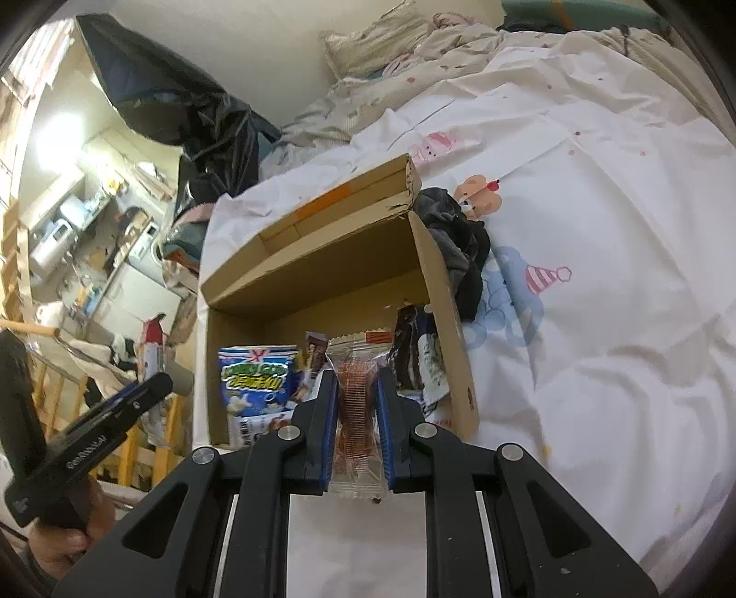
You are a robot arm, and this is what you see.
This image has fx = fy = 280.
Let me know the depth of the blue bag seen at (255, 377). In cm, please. 29.8 cm
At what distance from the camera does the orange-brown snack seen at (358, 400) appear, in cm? 11.3 cm
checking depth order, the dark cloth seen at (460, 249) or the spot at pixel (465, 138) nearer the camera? The dark cloth seen at (460, 249)
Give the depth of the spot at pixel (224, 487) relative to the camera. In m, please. 0.062 m
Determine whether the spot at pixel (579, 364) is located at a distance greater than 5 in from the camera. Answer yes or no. Yes
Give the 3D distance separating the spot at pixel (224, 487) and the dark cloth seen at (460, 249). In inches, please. 12.2 in
